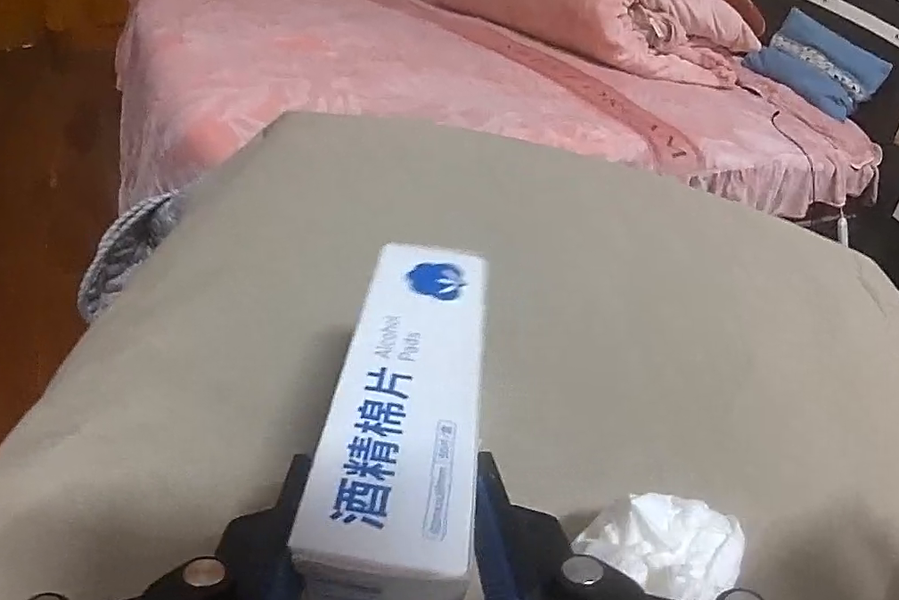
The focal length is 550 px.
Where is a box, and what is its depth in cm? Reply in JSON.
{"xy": [379, 546], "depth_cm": 8.7}
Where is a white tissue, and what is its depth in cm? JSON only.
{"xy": [675, 546], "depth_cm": 12.5}
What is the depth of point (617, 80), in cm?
87.9
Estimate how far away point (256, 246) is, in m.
0.245
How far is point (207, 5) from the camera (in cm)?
97.1
